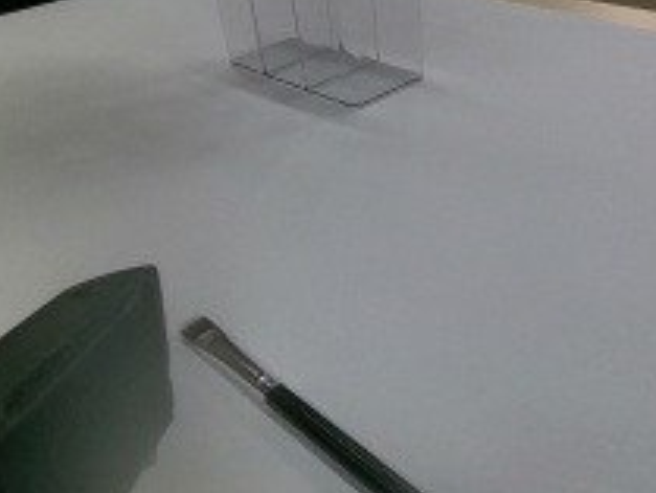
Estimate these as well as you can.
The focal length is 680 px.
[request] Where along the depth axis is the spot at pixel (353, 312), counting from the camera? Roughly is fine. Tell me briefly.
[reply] Along the camera's viewing axis, the spot at pixel (353, 312) is 24cm out.
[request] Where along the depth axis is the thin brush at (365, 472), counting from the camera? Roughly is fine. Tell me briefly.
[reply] Along the camera's viewing axis, the thin brush at (365, 472) is 19cm out.
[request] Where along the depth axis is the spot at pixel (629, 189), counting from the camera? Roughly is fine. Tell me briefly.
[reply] Along the camera's viewing axis, the spot at pixel (629, 189) is 28cm out.
